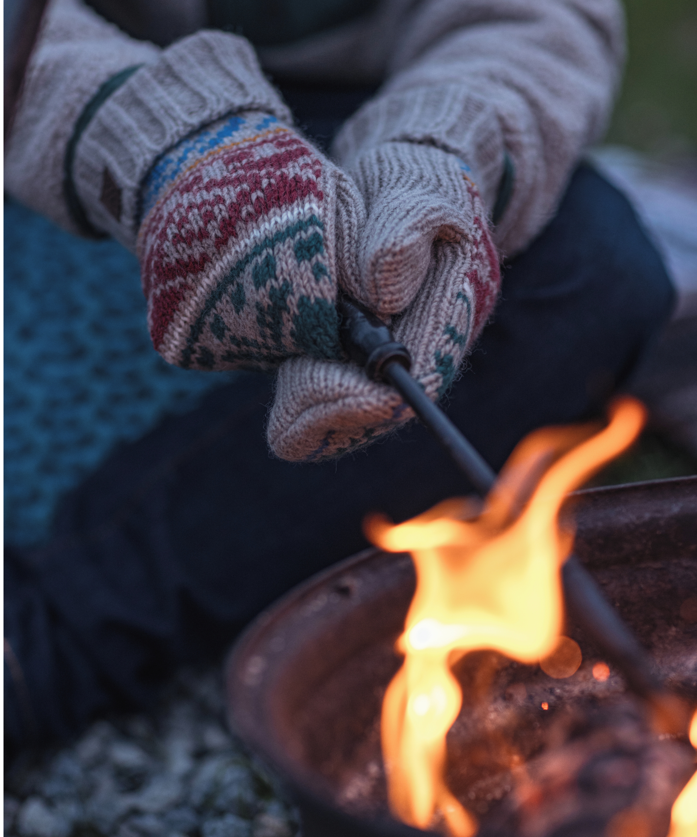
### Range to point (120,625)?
Estimated at 89.6 cm.

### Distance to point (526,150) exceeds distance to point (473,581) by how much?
Looks like 12.3 cm.

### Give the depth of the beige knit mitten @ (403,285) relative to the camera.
Roughly 59.9 cm from the viewpoint.

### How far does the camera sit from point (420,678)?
It's roughly 68.3 cm from the lens.

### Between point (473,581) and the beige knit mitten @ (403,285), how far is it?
approx 18.5 cm

